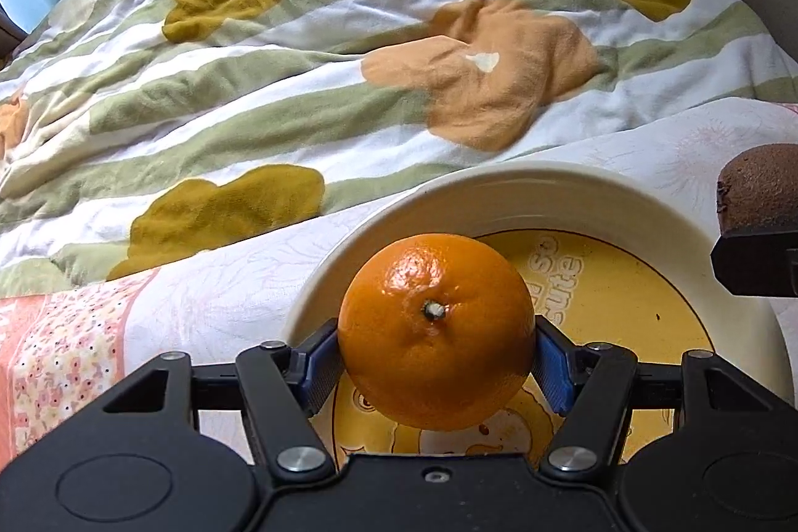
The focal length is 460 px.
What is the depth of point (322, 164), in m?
0.468
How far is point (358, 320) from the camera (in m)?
0.122
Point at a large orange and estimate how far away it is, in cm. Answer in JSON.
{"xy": [435, 319], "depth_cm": 11.7}
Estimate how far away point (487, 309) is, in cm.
11.9
